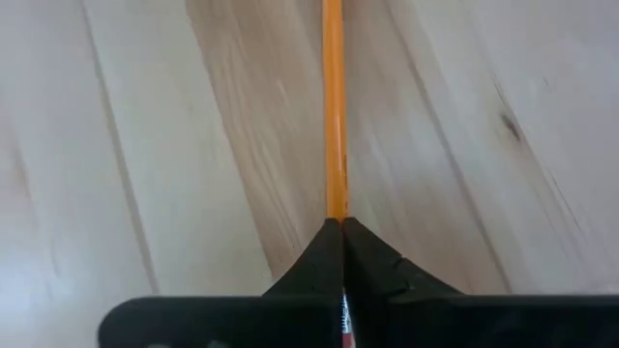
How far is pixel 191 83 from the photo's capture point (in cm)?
11.4

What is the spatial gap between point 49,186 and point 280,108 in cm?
9.0

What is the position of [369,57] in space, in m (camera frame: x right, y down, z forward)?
(0.021, -0.041, 0.110)

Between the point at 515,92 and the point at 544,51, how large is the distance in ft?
0.056

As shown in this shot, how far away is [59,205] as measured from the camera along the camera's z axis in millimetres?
114

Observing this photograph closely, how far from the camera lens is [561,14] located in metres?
0.106

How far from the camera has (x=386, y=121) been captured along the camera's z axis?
10.8 cm

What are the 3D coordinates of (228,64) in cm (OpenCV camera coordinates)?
(-3.0, -4.0, 11.4)

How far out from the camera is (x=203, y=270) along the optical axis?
4.28 inches

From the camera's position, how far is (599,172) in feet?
0.332

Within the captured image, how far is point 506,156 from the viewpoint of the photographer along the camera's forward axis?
10.4cm

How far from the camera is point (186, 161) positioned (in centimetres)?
11.2

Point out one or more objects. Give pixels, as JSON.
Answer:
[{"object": "orange pencil", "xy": [333, 106]}]

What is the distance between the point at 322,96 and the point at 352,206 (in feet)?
0.130
